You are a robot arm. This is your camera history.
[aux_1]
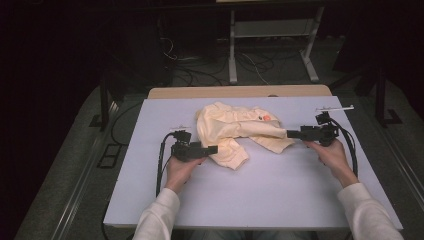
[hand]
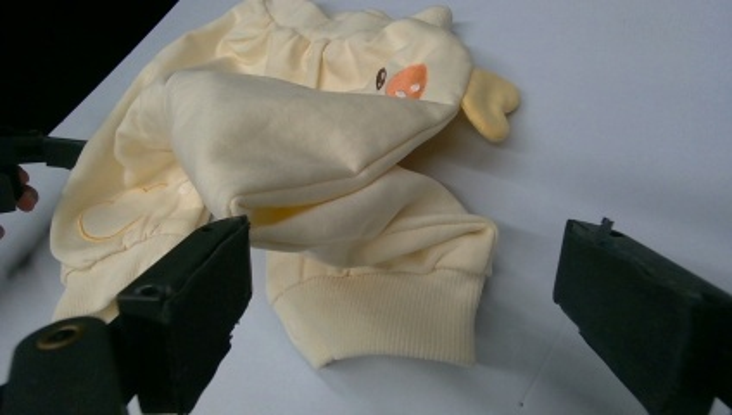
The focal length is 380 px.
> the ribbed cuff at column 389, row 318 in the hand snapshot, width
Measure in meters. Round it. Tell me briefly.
Around 0.03 metres across.
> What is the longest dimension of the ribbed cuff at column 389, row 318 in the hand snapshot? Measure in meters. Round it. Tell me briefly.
Estimated 0.08 metres.
